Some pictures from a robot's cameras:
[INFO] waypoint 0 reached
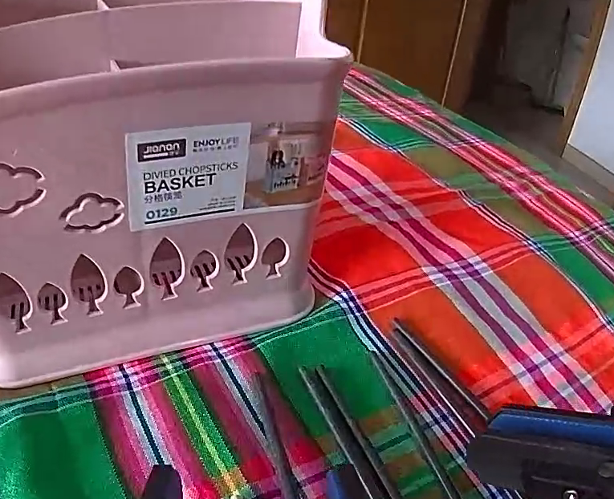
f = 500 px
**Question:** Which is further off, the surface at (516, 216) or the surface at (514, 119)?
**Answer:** the surface at (514, 119)

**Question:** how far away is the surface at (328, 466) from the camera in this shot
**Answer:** 153 millimeters

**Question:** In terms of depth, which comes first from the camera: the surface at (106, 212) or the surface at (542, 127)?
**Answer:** the surface at (106, 212)

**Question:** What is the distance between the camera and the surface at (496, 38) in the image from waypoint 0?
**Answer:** 2954 millimeters

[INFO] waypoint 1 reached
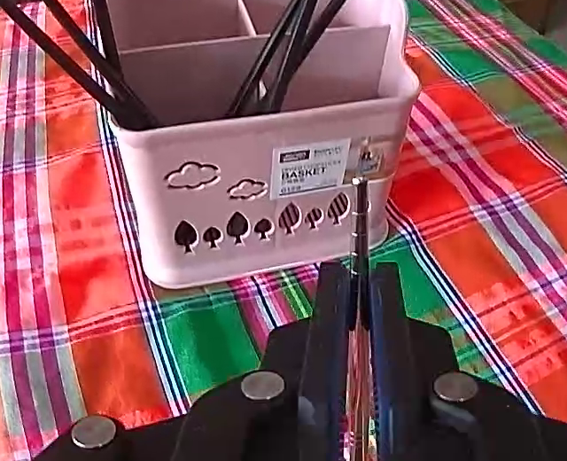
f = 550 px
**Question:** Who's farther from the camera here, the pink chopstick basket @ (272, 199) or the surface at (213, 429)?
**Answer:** the pink chopstick basket @ (272, 199)

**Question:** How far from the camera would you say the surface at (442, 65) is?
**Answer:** 462 millimeters

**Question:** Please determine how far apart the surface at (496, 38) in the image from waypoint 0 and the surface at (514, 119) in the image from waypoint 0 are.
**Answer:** 570 millimeters

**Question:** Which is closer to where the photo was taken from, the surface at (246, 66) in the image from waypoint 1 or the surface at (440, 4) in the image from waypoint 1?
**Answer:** the surface at (246, 66) in the image from waypoint 1

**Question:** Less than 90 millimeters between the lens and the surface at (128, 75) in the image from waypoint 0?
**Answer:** no

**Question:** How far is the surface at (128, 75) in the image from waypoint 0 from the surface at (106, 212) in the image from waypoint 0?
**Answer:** 45 millimeters

